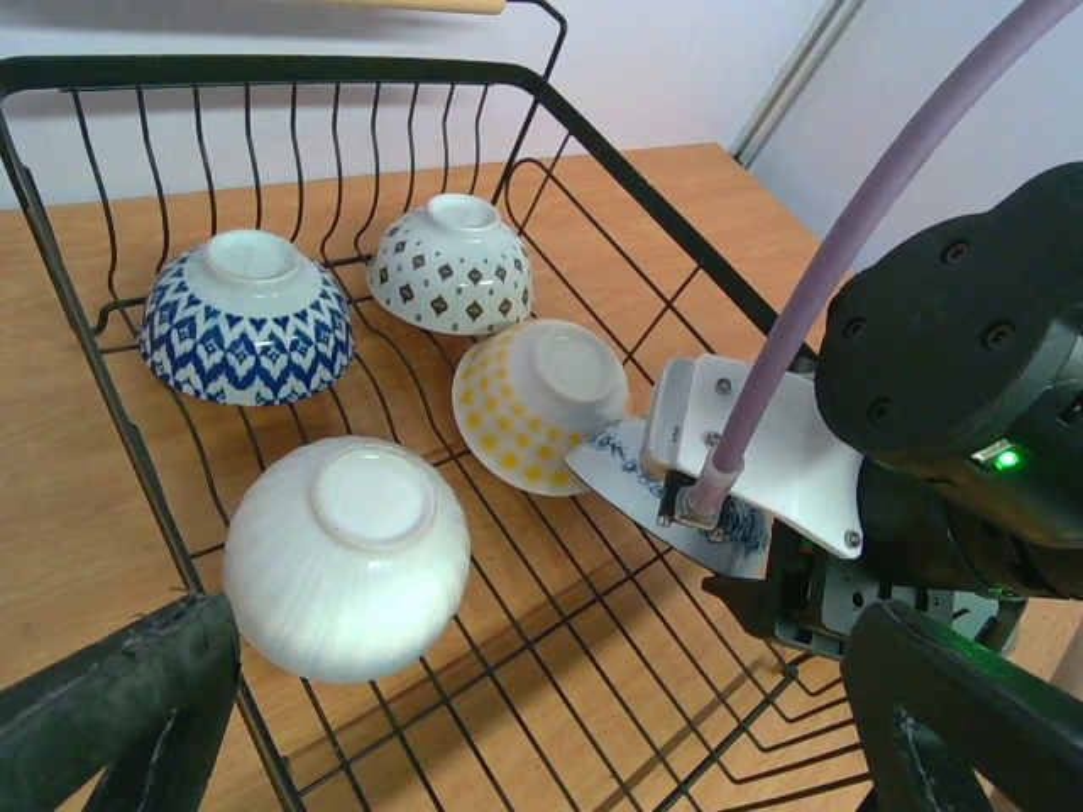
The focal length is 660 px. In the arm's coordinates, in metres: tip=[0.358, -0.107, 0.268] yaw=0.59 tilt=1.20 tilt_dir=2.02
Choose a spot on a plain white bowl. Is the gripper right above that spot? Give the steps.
Plain white bowl: at (347, 555)
Where the gripper would land: below the picture
Error right in the picture ≈ -0.024 m
Error up in the picture ≈ 0.092 m
Picture right, in the arm's axes = (cos(yaw), sin(yaw)) = (cos(0.59), sin(0.59)) = (0.831, 0.556)
Picture up, in the arm's axes = (-sin(yaw), cos(yaw)) = (-0.556, 0.831)
Move = error right · picture right + error up · picture up = -0.024 · (0.831, 0.556) + 0.092 · (-0.556, 0.831) = (-0.071, 0.063) m
Target = tip + move = (0.358, -0.107) + (-0.071, 0.063) = (0.287, -0.044) m
Length of the move = √((-0.071)² + 0.063²) = 0.095 m
Lined up (within 0.02 m)? 0.095 ≥ 0.02, so no
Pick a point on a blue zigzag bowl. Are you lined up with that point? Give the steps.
Blue zigzag bowl: at (246, 317)
Where the gripper would land: below the picture
Error right in the picture ≈ -0.098 m
Error up in the picture ≈ 0.209 m
Picture right, in the arm's axes = (cos(yaw), sin(yaw)) = (cos(0.59), sin(0.59)) = (0.831, 0.556)
Picture up, in the arm's axes = (-sin(yaw), cos(yaw)) = (-0.556, 0.831)
Move = error right · picture right + error up · picture up = -0.098 · (0.831, 0.556) + 0.209 · (-0.556, 0.831) = (-0.198, 0.119) m
Target = tip + move = (0.358, -0.107) + (-0.198, 0.119) = (0.160, 0.012) m
Length of the move = √((-0.198)² + 0.119²) = 0.231 m
Lined up (within 0.02 m)? 0.231 ≥ 0.02, so no
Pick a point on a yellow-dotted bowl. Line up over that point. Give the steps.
Yellow-dotted bowl: at (538, 403)
Where the gripper would land: below the picture
Error right in the picture ≈ 0.058 m
Error up in the picture ≈ 0.203 m
Picture right, in the arm's axes = (cos(yaw), sin(yaw)) = (cos(0.59), sin(0.59)) = (0.831, 0.556)
Picture up, in the arm's axes = (-sin(yaw), cos(yaw)) = (-0.556, 0.831)
Move = error right · picture right + error up · picture up = 0.058 · (0.831, 0.556) + 0.203 · (-0.556, 0.831) = (-0.065, 0.201) m
Target = tip + move = (0.358, -0.107) + (-0.065, 0.201) = (0.293, 0.094) m
Length of the move = √((-0.065)² + 0.201²) = 0.211 m
Lined up before the move (within 0.02 m)? 0.211 ≥ 0.02, so no
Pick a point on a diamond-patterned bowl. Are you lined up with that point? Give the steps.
Diamond-patterned bowl: at (450, 263)
Where the gripper would land: below the picture
Error right in the picture ≈ -0.003 m
Error up in the picture ≈ 0.292 m
Picture right, in the arm's axes = (cos(yaw), sin(yaw)) = (cos(0.59), sin(0.59)) = (0.831, 0.556)
Picture up, in the arm's axes = (-sin(yaw), cos(yaw)) = (-0.556, 0.831)
Move = error right · picture right + error up · picture up = -0.003 · (0.831, 0.556) + 0.292 · (-0.556, 0.831) = (-0.165, 0.241) m
Target = tip + move = (0.358, -0.107) + (-0.165, 0.241) = (0.193, 0.134) m
Length of the move = √((-0.165)² + 0.241²) = 0.292 m
Lined up (within 0.02 m)? 0.292 ≥ 0.02, so no
